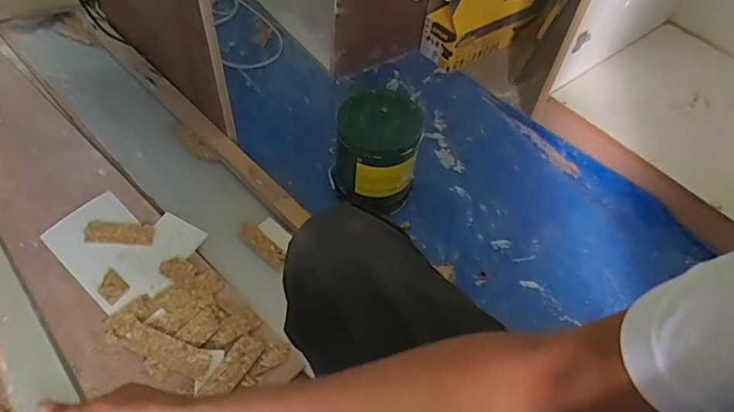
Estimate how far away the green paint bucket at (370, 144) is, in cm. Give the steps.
Endpoints: (379, 89), (380, 215)
Physical size ~ 26.0 cm
Size in the image = sqrt((380 - 379)**2 + (215 - 89)**2) = 126 px
Focal length ~ 500 px
Depth = focal length * physical size / size in the image = 500 * 26.0 / 126 = 103.2 cm
